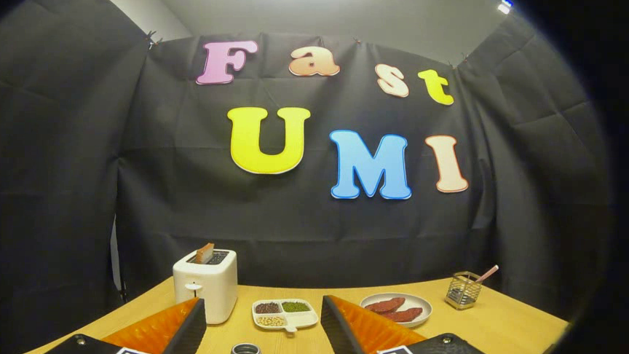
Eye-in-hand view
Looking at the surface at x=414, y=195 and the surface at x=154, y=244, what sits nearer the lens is the surface at x=154, y=244.
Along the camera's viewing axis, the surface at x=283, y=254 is 0.78 m out.
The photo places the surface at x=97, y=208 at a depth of 0.62 m.
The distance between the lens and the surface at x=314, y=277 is 0.77 m.
